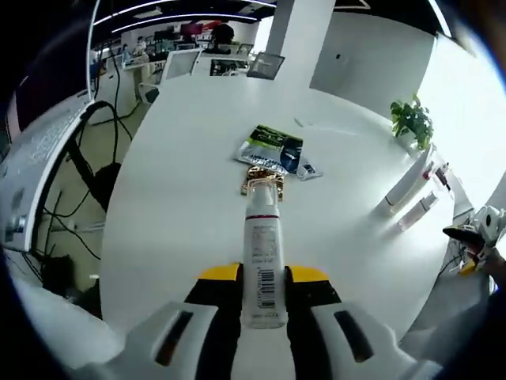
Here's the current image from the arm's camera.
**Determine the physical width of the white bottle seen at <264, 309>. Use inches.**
Approximately 1.1 inches

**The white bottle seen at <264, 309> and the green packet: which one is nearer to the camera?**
The white bottle

